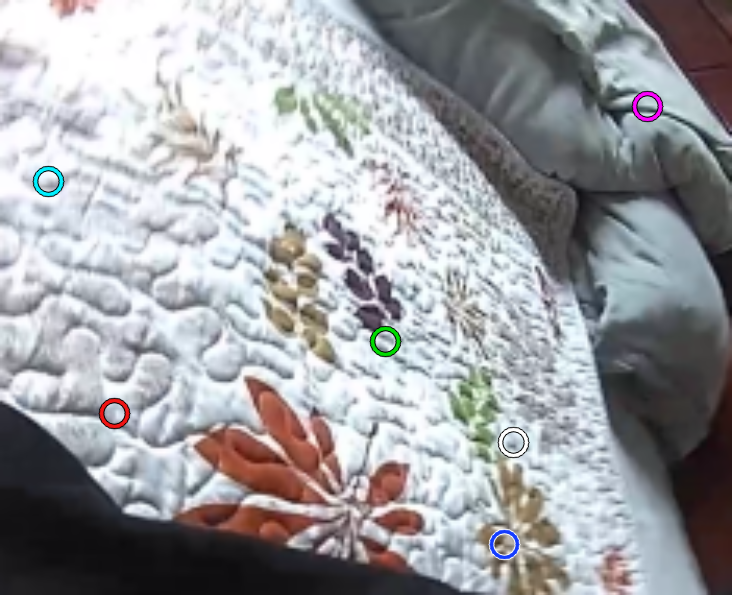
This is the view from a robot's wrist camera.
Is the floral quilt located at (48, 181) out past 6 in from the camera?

Yes

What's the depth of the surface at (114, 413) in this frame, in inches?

10.2 in

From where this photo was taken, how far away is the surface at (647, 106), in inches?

37.8 in

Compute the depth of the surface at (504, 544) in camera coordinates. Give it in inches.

17.5 in

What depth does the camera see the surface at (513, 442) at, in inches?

21.3 in

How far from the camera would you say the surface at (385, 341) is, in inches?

18.0 in

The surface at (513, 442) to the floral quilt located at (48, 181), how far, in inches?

16.0 in

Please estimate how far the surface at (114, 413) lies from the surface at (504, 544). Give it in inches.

11.7 in

